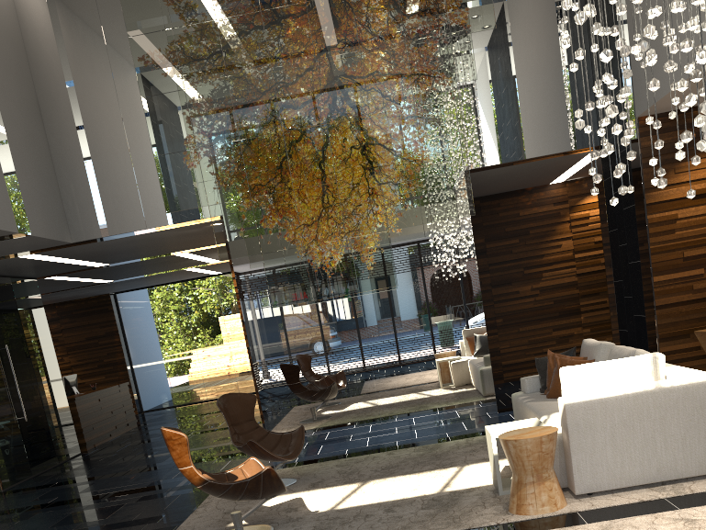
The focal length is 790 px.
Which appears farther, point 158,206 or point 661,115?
point 158,206

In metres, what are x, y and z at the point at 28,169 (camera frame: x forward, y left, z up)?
(9.02, 3.43, 0.95)

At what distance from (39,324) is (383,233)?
645 cm

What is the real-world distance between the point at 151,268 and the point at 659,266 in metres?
9.29

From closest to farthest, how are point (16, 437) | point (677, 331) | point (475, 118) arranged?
point (677, 331) → point (475, 118) → point (16, 437)

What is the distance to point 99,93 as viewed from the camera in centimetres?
977

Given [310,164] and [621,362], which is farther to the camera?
[310,164]

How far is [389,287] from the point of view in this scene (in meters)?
8.59

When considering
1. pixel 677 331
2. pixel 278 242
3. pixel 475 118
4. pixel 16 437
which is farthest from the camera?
pixel 16 437

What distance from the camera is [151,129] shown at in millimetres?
8786

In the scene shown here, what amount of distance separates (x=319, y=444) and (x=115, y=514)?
285cm

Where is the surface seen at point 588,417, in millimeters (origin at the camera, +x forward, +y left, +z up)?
(5090, -1542, -968)

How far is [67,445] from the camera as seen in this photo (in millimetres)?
12170

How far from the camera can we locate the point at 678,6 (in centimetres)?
350

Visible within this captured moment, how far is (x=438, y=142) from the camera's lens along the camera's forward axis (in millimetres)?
8633

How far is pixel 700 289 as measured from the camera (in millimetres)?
7987

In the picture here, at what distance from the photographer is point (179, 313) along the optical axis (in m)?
18.8

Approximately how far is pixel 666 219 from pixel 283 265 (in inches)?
152

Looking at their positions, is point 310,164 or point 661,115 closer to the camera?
point 661,115

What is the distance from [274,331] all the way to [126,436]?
586 cm

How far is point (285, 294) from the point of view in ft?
28.4

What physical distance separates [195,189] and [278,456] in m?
3.15

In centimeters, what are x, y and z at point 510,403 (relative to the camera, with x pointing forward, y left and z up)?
(999, -202, -172)
